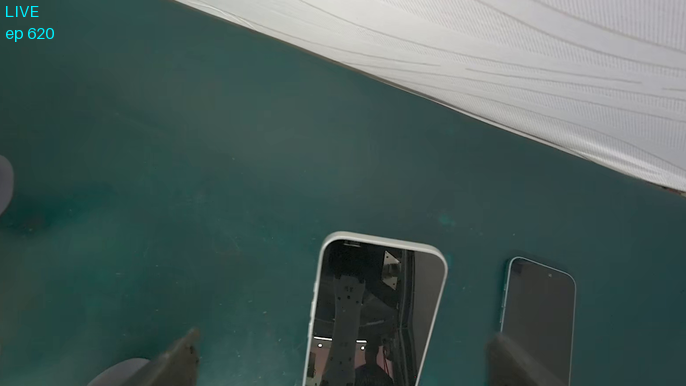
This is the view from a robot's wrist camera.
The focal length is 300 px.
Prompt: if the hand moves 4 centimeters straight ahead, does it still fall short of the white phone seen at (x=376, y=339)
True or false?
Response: True

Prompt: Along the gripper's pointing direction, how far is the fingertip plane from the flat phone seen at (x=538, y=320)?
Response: 14.5 centimeters

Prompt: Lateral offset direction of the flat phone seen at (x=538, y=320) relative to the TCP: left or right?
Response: Right

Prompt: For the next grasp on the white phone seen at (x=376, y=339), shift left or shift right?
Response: Right

